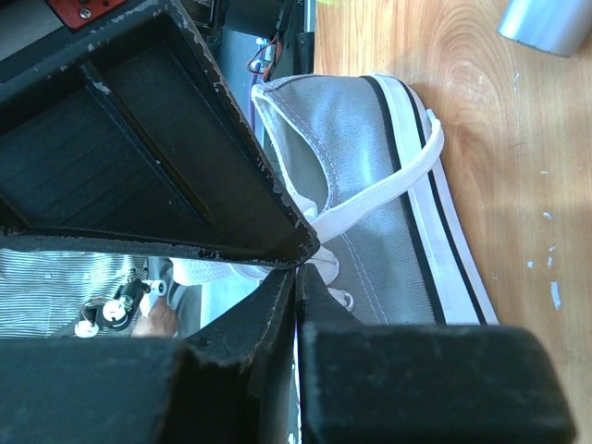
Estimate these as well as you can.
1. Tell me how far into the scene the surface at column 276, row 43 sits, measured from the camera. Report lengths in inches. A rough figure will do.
Depth: 16 in.
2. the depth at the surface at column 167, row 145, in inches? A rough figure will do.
The camera is 4 in from the surface at column 167, row 145.
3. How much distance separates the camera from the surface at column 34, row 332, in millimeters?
The surface at column 34, row 332 sits about 1021 mm away.
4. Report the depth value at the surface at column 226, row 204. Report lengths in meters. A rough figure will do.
The depth is 0.11 m.
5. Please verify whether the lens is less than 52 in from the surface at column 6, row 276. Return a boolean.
true
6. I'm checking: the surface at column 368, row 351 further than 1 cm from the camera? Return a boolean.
true
